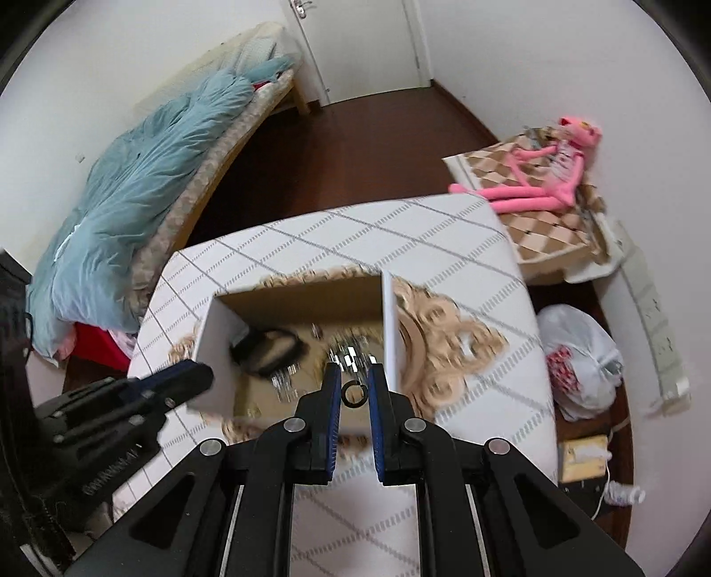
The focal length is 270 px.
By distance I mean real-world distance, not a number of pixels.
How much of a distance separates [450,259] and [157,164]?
2.548ft

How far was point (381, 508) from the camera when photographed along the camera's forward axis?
0.180 m

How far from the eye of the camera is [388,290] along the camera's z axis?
202 millimetres

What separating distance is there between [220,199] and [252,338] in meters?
1.477

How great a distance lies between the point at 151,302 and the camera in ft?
1.307

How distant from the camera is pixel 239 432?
24.5 centimetres

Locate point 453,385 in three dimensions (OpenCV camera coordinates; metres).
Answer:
(0.087, 0.073, 0.221)

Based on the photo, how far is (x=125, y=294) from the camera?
42.2 centimetres

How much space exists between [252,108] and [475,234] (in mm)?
1235

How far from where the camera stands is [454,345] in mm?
239

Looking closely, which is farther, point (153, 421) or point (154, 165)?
point (154, 165)

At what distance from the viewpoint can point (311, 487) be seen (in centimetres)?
20.3

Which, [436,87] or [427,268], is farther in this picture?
[436,87]

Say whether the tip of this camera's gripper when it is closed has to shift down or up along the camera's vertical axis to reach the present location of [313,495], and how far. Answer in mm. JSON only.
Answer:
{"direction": "down", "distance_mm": 135}

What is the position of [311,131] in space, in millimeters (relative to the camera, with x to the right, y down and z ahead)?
(-286, -1172, 1606)

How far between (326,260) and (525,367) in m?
0.249

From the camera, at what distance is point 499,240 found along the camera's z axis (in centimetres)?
28.2

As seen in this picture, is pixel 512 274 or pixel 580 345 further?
pixel 580 345

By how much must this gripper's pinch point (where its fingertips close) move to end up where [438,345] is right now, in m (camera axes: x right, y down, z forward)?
(0.078, 0.003, 0.114)

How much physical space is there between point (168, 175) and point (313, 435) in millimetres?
784

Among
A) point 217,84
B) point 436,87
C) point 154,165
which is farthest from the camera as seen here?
point 436,87

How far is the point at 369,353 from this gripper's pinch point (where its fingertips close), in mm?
124

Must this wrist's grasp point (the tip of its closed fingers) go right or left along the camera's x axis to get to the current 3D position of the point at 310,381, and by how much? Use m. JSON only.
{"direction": "left", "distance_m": 0.043}

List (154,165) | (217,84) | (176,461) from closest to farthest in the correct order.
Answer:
(176,461) → (154,165) → (217,84)

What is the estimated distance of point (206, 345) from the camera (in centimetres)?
23.4

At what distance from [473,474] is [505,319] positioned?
213 mm

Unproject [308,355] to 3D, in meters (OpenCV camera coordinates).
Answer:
(-0.045, 0.054, 0.269)
